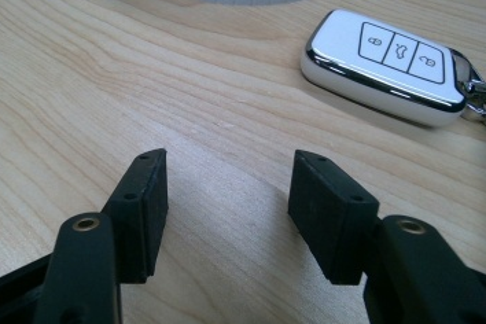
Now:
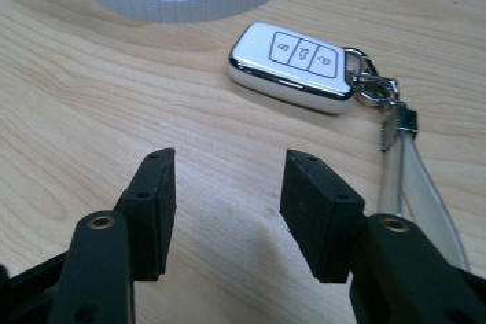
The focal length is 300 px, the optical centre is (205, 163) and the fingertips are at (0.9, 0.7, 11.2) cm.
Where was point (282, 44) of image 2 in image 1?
[372, 38]
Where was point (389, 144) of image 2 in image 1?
out of view
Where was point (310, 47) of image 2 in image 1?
[409, 43]
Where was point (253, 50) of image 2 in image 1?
[337, 42]
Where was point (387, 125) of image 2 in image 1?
out of view
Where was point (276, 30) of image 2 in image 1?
[364, 21]
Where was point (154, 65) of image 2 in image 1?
[210, 52]
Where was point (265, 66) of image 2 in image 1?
[351, 63]
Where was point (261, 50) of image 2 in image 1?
[348, 43]
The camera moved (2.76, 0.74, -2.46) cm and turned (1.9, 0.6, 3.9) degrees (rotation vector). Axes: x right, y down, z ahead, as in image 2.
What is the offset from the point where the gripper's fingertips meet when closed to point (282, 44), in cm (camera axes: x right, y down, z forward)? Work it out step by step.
In image 1: (372, 38)
Lens distortion: small
Without the rotation = (372, 38) rotated by (-1.9, -0.6, -3.9) degrees = (357, 39)
Parallax in x = 357 - 282 = 75 px
Pixels from centre = 357 - 205 = 152 px
Depth = (focal length × move right - pixels from centre × move ahead) / parallax = (300 × 2.76 - 152 × (-2.46)) / 75 = (828 - (-373.92)) / 75 = 1201.92 / 75 = 16.0 cm
Right of the camera = (x - centre x) × depth / focal length = (282 - 205) × 16.0 / 300 = 4.1 cm
Down from the camera = (y - centre y) × depth / focal length = (44 - 163) × 16.0 / 300 = -6.3 cm
Offset = (right, down, depth) - fingertips = (4.1, -6.3, 16.0) - (0.9, 0.7, 11.2) = (3.2, -7.0, 4.8) cm
Between the fingers? no
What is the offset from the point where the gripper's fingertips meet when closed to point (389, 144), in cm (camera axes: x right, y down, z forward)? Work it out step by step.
In image 1: out of view, so can't triangulate
Depth ≈ 13.5 cm
Right of the camera = (x - centre x) × depth / focal length = (389 - 205) × 13.5 / 300 = 8.3 cm
Down from the camera = (y - centre y) × depth / focal length = (144 - 163) × 13.5 / 300 = -0.9 cm
Offset = (right, down, depth) - fingertips = (8.3, -0.9, 13.5) - (0.9, 0.7, 11.2) = (7.4, -1.6, 2.3) cm
Between the fingers? no
